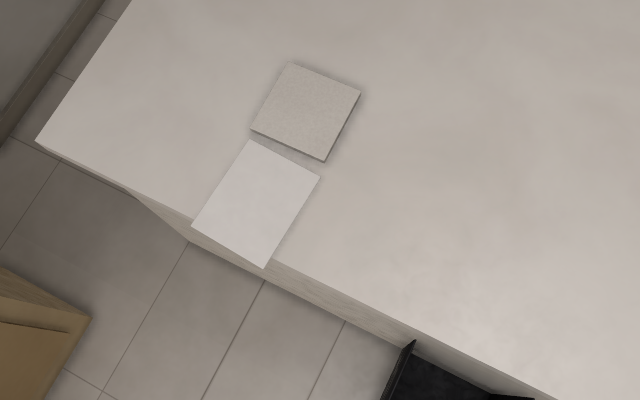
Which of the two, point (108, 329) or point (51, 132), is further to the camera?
point (108, 329)

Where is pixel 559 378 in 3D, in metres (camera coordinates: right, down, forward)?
(0.383, 0.286, 0.885)

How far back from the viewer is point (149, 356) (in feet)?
5.91

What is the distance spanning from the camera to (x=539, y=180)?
98.9 cm

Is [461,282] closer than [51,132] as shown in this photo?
Yes

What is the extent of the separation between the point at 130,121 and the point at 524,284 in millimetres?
791

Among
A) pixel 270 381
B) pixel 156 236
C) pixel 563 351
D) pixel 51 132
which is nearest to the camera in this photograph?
pixel 563 351

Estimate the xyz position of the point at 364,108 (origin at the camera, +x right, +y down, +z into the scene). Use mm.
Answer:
(85, -175, 1058)

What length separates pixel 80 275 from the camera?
1.90m

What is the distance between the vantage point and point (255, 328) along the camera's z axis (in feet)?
5.92

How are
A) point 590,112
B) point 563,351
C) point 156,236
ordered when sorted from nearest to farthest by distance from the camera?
point 563,351 → point 590,112 → point 156,236

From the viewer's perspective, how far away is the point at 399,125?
1042 millimetres

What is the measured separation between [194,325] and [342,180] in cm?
102.8

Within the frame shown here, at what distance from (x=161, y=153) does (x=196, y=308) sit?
2.971 ft

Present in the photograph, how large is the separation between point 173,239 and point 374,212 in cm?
111.3

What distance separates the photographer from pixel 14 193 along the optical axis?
6.616ft

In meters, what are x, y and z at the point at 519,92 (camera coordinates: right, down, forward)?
(0.377, -0.203, 1.045)

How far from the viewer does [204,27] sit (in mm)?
1141

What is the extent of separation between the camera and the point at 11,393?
1.57m

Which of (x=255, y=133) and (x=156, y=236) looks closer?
(x=255, y=133)

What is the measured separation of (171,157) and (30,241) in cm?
118.7

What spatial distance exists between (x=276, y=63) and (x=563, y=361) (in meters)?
0.75

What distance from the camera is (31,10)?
1.97 meters
